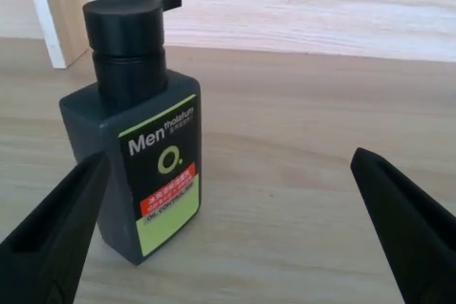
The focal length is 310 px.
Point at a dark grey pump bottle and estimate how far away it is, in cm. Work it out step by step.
Position in the image: (144, 163)
Endpoints: (67, 133), (200, 130)
Apparent size = √((200 − 67)² + (133 − 130)²) = 133 px
Real size ≈ 6.9 cm
Distance from the camera = focal length × real size / apparent size = 310 × 6.9 / 133 = 16.1 cm
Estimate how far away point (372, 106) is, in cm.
33.5
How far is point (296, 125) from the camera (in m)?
0.30
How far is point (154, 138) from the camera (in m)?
0.15
